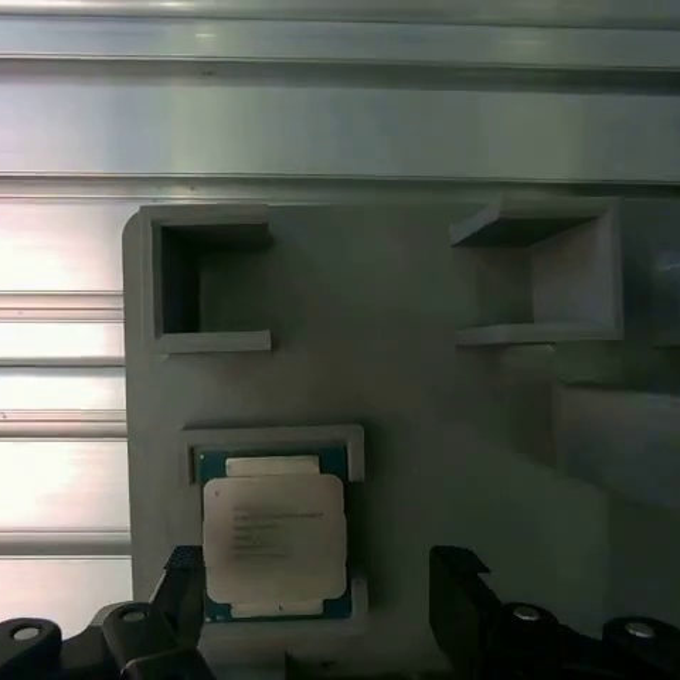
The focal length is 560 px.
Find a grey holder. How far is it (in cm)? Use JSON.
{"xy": [544, 272], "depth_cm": 17.6}
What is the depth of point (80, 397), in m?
0.188
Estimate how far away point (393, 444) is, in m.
0.184
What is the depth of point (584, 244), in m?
0.154
